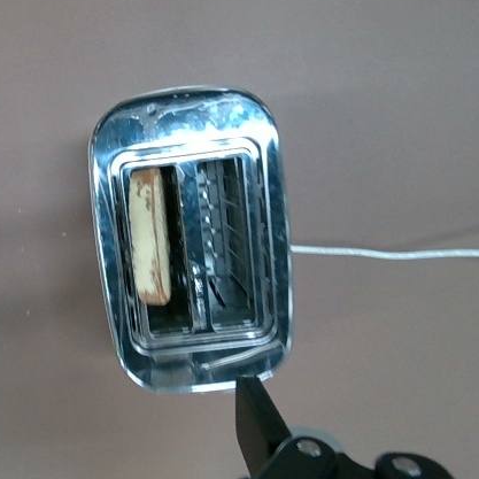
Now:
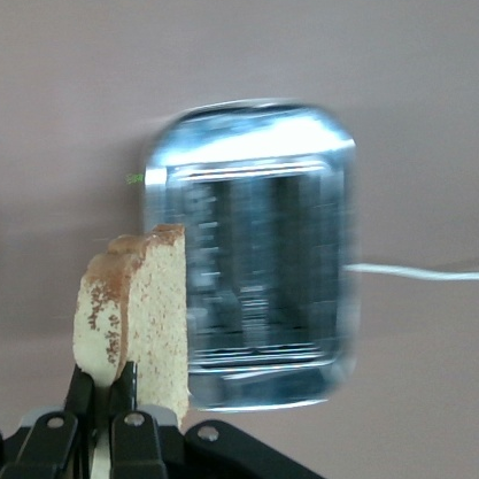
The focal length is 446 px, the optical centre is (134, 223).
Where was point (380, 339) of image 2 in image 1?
[340, 321]
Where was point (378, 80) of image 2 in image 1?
[322, 68]
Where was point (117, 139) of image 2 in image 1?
[73, 136]
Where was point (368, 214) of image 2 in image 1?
[320, 198]
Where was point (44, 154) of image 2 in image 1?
[3, 154]
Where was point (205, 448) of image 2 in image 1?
on the gripper
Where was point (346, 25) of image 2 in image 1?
[288, 17]
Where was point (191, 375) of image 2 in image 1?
[137, 356]
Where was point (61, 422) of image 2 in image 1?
on the gripper
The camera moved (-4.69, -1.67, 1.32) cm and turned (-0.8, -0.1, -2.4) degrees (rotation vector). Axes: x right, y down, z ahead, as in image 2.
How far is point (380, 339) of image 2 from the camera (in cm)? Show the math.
In image 1: (340, 321)
Lens distortion: small
Corrected for the turn = (340, 321) rotated by (0.8, 0.1, 2.4) degrees = (336, 323)
Parallax in x = 336 − 380 = -44 px
Pixels from centre = 336 − 134 = 202 px
Depth = (focal length × move right − pixels from centre × move ahead) / parallax = (446 × (-4.69) − 202 × 1.32) / (-44) = (-2091.74 − 266.64) / (-44) = -2358.38 / (-44) = 53.6 cm
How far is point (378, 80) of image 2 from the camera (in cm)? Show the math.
In image 1: (322, 68)
Lens distortion: small
Corrected for the turn = (322, 68) rotated by (0.8, 0.1, 2.4) degrees = (330, 69)
Parallax in x = 330 − 378 = -48 px
Pixels from centre = 330 − 134 = 196 px
Depth = (focal length × move right − pixels from centre × move ahead) / parallax = (446 × (-4.69) − 196 × 1.32) / (-48) = (-2091.74 − 258.72) / (-48) = -2350.46 / (-48) = 49.0 cm
